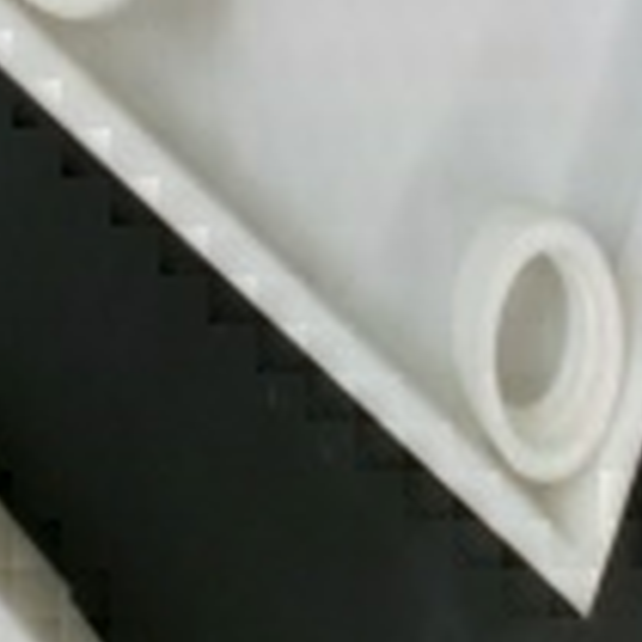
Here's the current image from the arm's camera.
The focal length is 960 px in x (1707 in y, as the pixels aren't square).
| the point at 333,137 distance to camera | 9 inches |
| the point at 473,125 depth value | 9 inches |
| Euclidean the point at 602,15–the point at 449,535 | 3 inches |
| viewer distance to the point at 162,357 | 9 inches |
| camera range to the point at 449,535 | 9 inches |
| point-to-point distance the point at 333,137–the point at 162,357 | 2 inches |
| measured depth of the point at 321,39 | 9 inches |
| the point at 137,498 distance to camera | 9 inches |
